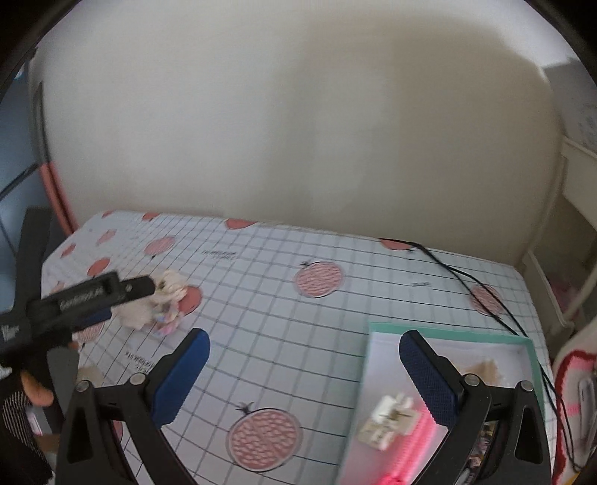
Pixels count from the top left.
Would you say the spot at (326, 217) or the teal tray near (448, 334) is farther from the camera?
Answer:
the spot at (326, 217)
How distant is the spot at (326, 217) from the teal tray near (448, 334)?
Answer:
34.0 cm
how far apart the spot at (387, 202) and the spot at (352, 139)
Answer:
13.8 cm
